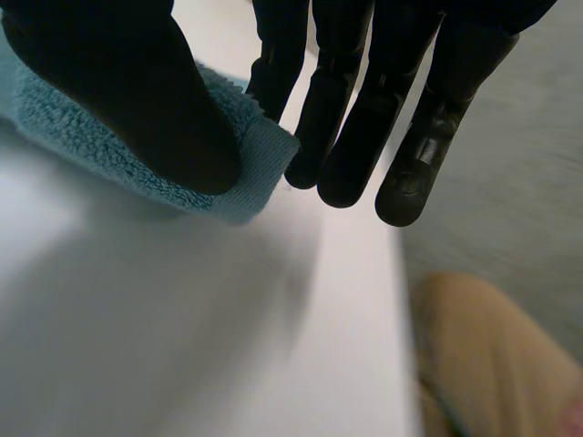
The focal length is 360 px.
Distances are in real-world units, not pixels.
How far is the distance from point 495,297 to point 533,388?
4.00 inches

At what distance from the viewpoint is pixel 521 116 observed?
0.59 metres

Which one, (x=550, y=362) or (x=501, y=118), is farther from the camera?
(x=501, y=118)

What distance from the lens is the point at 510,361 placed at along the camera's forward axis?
39.6 centimetres

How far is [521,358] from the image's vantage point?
0.40 meters

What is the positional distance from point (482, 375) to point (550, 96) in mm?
451

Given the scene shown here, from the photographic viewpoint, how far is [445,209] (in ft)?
2.35

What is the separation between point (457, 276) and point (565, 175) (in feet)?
1.15

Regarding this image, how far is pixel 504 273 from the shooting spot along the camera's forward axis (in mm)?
777

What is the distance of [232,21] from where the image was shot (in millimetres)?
441

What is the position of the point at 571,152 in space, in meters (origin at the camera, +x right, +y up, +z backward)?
(0.483, 0.108, -0.606)

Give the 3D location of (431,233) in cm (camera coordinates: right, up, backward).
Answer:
(30.1, -3.8, -75.5)

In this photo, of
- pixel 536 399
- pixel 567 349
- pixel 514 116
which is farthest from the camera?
pixel 567 349

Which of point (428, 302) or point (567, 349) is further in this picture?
point (567, 349)

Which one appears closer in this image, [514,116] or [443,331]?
[443,331]

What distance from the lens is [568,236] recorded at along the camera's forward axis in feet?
2.29

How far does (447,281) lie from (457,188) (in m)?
0.29

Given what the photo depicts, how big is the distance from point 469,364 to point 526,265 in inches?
18.21

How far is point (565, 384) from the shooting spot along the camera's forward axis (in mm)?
394

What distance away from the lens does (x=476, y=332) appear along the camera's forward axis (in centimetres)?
41.3

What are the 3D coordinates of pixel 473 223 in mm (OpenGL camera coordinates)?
(373, -16, -721)

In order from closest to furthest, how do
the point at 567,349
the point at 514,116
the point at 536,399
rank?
the point at 536,399
the point at 514,116
the point at 567,349

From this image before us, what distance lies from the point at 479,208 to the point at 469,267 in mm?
154
